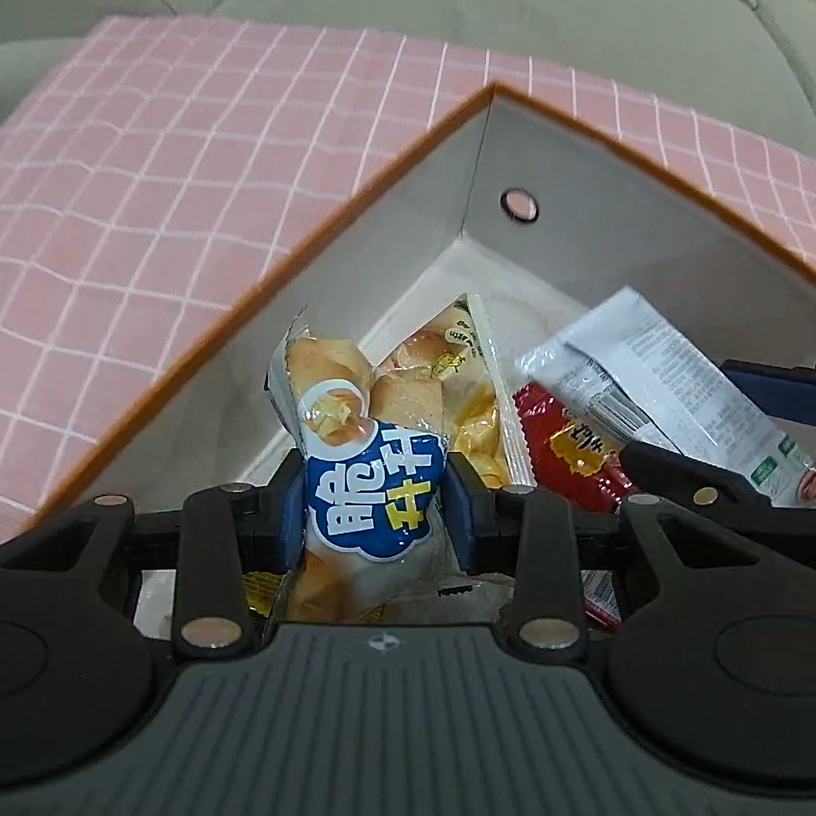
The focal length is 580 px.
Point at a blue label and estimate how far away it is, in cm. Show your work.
Pixel: (369, 500)
Edge pixels: (356, 550), (384, 423)
Size in pixels = sqrt((384 - 356)^2 + (550 - 423)^2) = 130 px
Actual size ≈ 3.0 cm
Depth = focal length * actual size / size in pixels = 580 * 3.0 / 130 = 13.4 cm
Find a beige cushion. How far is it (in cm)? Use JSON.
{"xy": [574, 3], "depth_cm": 52.5}
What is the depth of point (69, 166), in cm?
36.1
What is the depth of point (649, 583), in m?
0.071
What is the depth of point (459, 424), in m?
0.160
